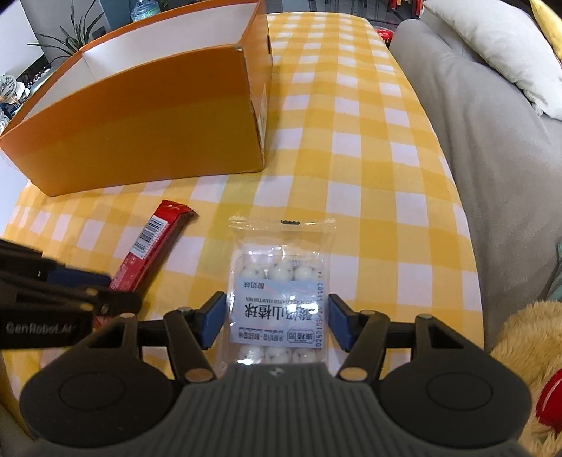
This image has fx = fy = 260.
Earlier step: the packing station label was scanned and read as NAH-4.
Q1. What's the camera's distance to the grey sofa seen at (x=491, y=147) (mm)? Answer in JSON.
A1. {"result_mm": 282}

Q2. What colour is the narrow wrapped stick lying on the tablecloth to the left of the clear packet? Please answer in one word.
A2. Red

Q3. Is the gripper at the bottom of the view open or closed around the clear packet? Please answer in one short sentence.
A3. The gripper is closed around the clear packet.

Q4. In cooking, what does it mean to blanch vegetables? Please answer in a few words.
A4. Boil briefly, then chill quickly.

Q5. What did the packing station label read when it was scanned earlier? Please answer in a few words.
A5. It read NAH-4.

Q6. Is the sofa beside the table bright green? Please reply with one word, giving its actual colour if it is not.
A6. Grey

